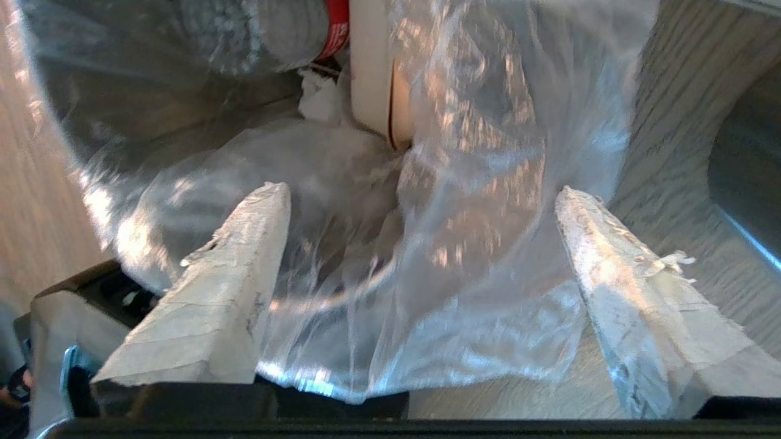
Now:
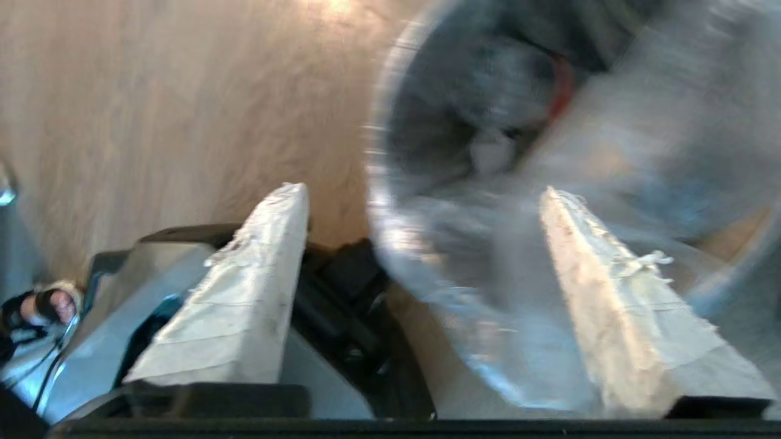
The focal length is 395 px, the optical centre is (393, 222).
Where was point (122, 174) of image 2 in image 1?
[58, 228]
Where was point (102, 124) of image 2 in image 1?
[21, 185]
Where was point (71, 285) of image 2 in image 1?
hidden
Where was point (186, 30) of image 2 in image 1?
hidden
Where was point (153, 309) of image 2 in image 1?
[67, 360]
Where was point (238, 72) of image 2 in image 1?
hidden
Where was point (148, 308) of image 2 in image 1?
[63, 361]
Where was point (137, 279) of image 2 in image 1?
[44, 335]
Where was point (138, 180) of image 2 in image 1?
[73, 230]
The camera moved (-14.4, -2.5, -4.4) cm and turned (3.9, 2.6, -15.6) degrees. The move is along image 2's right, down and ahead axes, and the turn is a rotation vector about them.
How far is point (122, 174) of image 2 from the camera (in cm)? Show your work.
Match in image 1: (58, 228)
Lens distortion: small
Without the rotation = (58, 228) rotated by (-3.9, -2.6, 15.6) degrees = (35, 159)
Shift in x = 35 - 122 = -87 px
Pixels from centre = 35 - 393 = -358 px
Depth = (focal length * move right - pixels from centre * move ahead) / shift = (395 * (-14.4) - (-358) * (-4.4)) / (-87) = (-5688 - 1575.2) / (-87) = -7263.2 / (-87) = 83.5 cm
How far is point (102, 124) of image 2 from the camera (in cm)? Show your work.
Match in image 1: (21, 185)
Lens distortion: small
Without the rotation = (21, 185) rotated by (-3.9, -2.6, 15.6) degrees = (12, 107)
Shift in x = 12 - 102 = -90 px
Pixels from centre = 12 - 393 = -381 px
Depth = (focal length * move right - pixels from centre * move ahead) / shift = (395 * (-14.4) - (-381) * (-4.4)) / (-90) = (-5688 - 1676.4) / (-90) = -7364.4 / (-90) = 81.8 cm
